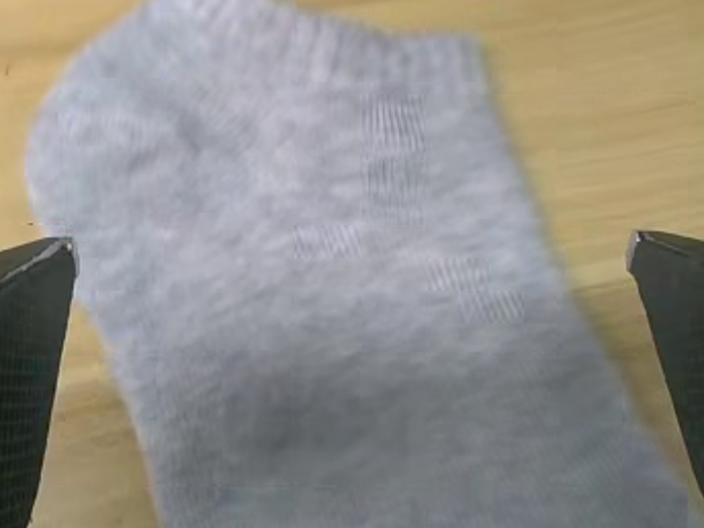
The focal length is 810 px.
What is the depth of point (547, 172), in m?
0.16
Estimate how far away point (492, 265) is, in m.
0.15
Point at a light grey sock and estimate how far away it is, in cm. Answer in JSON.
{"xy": [336, 375], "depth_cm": 14.2}
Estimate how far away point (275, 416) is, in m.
0.14
